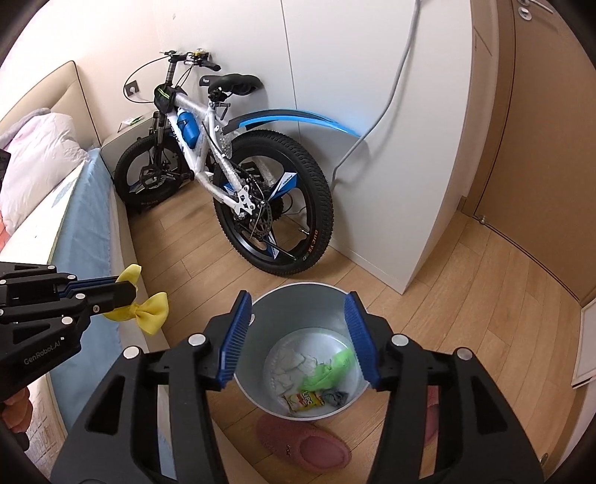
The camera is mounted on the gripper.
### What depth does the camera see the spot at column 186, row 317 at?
25.5 inches

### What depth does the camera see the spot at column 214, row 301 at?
26.7 inches

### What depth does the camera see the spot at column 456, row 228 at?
29.8 inches

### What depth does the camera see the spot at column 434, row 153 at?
12.7 inches

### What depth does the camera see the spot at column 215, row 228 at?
35.9 inches

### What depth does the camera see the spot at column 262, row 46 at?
16.8 inches

